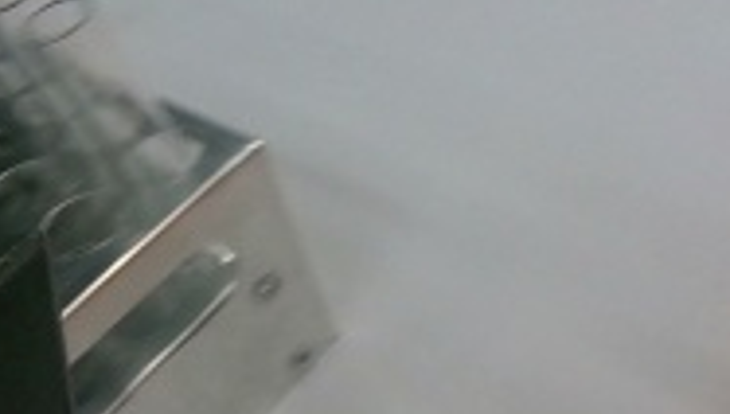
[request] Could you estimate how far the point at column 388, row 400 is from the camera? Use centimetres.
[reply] 22.2
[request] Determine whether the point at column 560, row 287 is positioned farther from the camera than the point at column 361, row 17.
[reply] No.
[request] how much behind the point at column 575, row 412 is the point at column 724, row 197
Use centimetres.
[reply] 3.7
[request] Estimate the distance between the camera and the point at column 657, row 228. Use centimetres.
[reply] 24.1
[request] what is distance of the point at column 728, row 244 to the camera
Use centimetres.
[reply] 23.2
